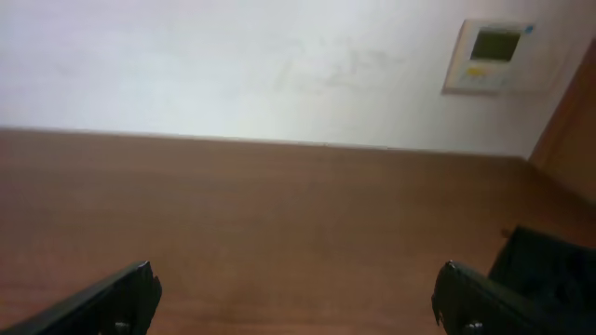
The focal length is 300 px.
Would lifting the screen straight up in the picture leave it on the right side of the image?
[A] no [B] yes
B
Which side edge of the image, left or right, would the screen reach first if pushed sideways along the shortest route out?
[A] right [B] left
A
